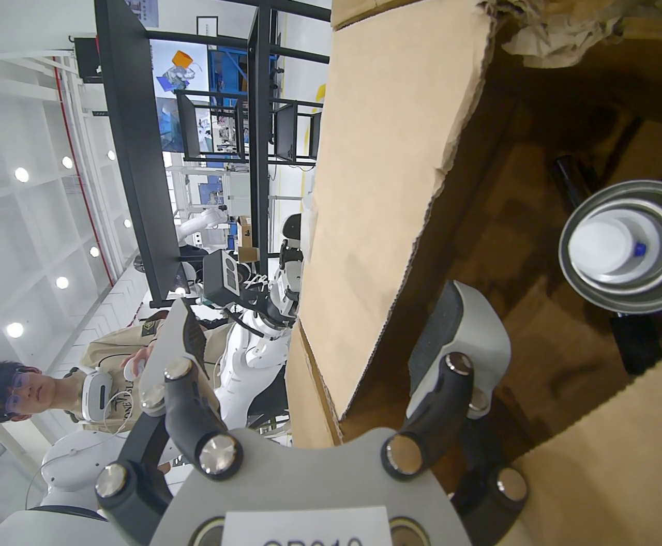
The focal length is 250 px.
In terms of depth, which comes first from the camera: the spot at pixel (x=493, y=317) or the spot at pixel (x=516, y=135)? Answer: The spot at pixel (x=493, y=317) is closest.
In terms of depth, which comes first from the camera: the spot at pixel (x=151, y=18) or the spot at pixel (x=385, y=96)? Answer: The spot at pixel (x=385, y=96) is closest.
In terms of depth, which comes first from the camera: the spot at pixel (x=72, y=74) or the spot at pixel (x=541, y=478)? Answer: The spot at pixel (x=541, y=478) is closest.
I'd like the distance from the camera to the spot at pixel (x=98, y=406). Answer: About 74.7 cm.
